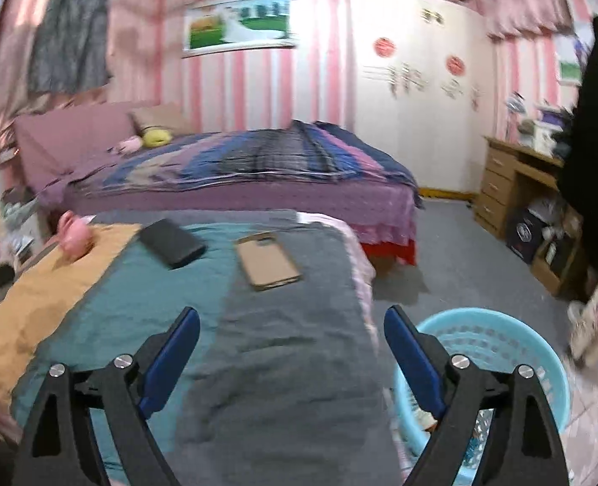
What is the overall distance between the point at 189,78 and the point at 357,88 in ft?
6.282

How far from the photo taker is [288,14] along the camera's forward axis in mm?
2021

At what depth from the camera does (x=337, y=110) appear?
2.574 meters

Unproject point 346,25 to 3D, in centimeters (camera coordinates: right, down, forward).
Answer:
(54.9, -235.4, 207.1)

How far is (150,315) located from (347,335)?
9.72 inches

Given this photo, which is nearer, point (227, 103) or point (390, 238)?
point (390, 238)

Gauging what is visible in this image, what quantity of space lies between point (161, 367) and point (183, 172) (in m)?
1.092

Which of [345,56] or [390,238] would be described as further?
[345,56]

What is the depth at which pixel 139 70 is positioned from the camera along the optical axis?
2.095 m

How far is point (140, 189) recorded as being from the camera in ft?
3.159

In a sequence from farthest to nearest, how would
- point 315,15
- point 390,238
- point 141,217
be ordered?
point 315,15, point 390,238, point 141,217

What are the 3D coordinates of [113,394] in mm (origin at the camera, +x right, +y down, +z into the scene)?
(-52, 44, 51)

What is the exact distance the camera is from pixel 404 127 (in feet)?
6.781

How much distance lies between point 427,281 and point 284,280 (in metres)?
1.057

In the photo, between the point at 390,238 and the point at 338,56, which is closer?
the point at 390,238

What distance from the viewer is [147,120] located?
2.094m

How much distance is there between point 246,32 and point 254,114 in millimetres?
1012

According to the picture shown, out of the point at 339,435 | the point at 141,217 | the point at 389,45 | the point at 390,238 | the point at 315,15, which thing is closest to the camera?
the point at 339,435

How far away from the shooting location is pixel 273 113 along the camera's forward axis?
2613mm

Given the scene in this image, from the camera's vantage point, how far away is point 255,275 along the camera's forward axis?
362 mm

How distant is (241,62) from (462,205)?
2769 millimetres

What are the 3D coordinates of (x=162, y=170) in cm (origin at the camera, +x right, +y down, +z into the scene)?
(-61.7, -32.7, 103.6)

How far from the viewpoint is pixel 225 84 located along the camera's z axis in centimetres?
244.6
